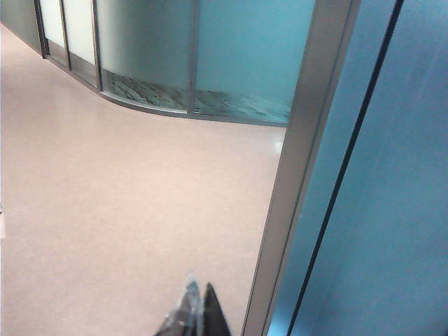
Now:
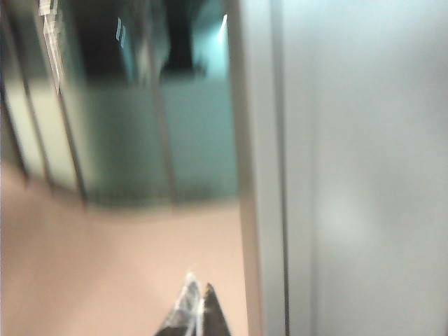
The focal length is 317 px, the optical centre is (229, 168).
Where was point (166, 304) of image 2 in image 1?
[166, 195]
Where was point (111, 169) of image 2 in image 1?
[132, 59]
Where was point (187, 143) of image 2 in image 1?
[217, 47]
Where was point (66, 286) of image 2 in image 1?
[69, 158]
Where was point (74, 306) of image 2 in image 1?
[74, 176]
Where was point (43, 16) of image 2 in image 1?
out of view
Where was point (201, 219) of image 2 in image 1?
[214, 131]
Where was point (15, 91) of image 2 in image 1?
out of view
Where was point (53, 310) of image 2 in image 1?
[53, 175]
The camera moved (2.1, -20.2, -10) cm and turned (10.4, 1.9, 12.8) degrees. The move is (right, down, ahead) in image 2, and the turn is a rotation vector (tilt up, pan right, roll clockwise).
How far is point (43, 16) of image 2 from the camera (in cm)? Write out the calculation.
Match in image 1: out of view, so can't triangulate
Depth ≈ 242.6 cm
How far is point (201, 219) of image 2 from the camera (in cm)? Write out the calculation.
Match in image 1: (214, 131)
Lens distortion: small
With the camera's turn undone = (214, 131) rotated by (-10.4, -1.9, -12.8) degrees = (202, 194)
Shift in y = 194 − 219 = -25 px
Pixels from centre = 194 − 168 = 26 px
Depth = (focal length × move down − pixels from centre × move ahead) ÷ shift = (317 × (-20.2) − 26 × (-10)) ÷ (-25) = (-6403.4 − (-260)) ÷ (-25) = -6143.4 ÷ (-25) = 245.7 cm
